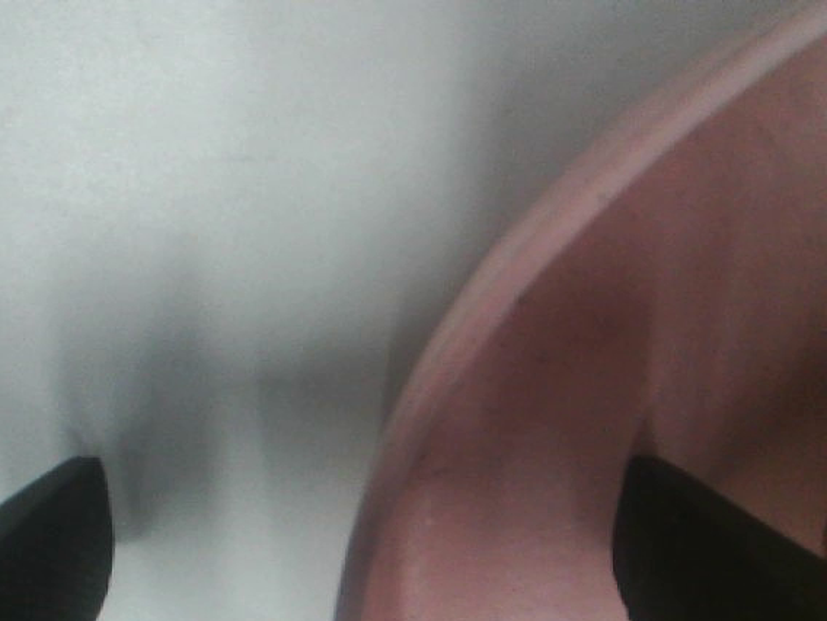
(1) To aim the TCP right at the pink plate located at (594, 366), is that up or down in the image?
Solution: The gripper should go up.
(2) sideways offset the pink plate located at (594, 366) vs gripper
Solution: About 36 millimetres right.
